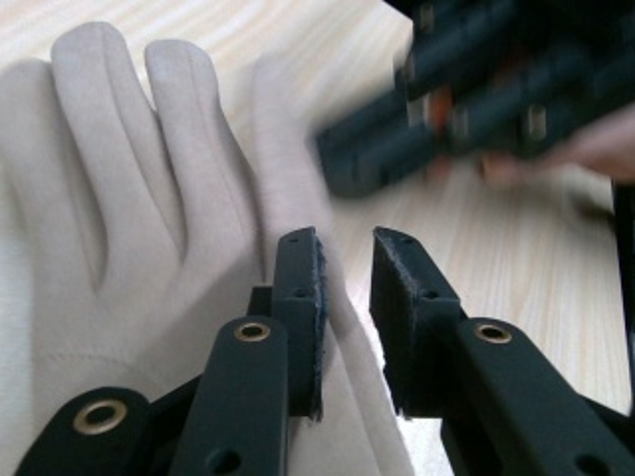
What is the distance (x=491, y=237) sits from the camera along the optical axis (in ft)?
0.729

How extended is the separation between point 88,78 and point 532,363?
0.373ft

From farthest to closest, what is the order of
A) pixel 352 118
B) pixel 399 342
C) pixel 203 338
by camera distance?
pixel 352 118 > pixel 203 338 > pixel 399 342

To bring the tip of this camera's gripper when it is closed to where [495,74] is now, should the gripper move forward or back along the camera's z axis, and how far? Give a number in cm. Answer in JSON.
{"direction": "forward", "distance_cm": 5.7}

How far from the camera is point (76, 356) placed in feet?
0.285

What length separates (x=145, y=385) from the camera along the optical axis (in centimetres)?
8.9

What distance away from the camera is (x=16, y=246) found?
129mm

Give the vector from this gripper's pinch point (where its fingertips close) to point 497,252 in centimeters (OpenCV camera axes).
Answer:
(8.3, 0.0, 10.4)

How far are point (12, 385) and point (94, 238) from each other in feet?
0.162

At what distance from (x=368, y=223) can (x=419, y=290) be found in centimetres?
12.4

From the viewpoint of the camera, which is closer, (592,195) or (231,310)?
(231,310)

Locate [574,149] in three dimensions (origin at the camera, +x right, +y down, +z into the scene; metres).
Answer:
(0.104, -0.036, 0.176)

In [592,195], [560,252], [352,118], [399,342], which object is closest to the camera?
[399,342]

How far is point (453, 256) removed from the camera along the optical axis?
204 mm

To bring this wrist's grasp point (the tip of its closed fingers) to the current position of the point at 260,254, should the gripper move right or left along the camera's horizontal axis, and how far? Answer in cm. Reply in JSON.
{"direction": "left", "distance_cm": 2.1}

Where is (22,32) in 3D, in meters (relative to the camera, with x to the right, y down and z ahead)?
(-0.122, -0.085, 0.174)

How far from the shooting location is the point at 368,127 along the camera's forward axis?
0.517ft

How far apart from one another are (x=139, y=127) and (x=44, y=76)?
30 mm

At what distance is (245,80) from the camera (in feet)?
0.706

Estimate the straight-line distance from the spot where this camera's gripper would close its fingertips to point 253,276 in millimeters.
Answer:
25

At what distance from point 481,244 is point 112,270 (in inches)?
6.94

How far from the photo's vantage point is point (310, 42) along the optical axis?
0.258 metres

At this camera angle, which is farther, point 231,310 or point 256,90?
point 256,90

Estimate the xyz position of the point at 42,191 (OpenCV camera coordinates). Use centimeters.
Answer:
(-6.2, -1.1, 9.6)

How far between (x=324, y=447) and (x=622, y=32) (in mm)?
131

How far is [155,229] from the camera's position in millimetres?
99

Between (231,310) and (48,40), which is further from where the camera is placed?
(48,40)
